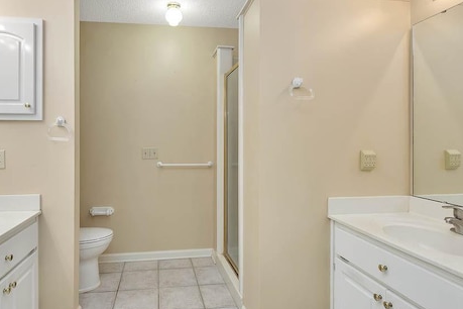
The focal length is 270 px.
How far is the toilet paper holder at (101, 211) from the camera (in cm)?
277.3
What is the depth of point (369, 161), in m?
1.696
